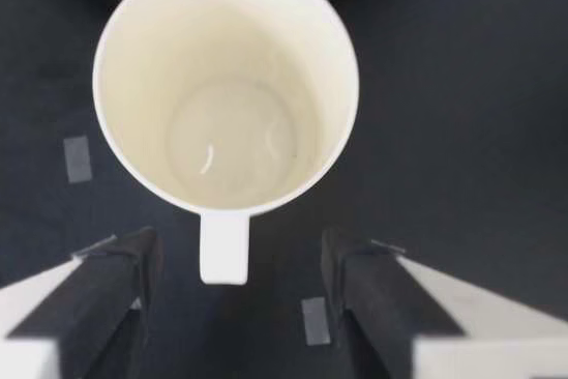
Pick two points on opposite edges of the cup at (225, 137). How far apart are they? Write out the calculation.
Actual size: about 7.0 cm
Opposite edges: (106, 137), (348, 137)
Size in pixels = 348 - 106 = 242 px
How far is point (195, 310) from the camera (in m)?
0.276
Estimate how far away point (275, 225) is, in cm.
27.8
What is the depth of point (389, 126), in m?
0.281
